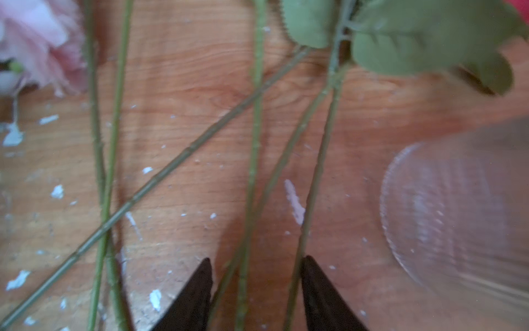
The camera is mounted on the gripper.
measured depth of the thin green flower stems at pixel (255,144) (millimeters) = 119
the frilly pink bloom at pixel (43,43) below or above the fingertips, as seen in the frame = above
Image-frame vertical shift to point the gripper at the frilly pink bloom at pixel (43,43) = up
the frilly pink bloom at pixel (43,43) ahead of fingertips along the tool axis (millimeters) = 48
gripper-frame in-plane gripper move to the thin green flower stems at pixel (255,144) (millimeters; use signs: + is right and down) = [-1, -42]
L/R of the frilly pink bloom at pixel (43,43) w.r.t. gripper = left
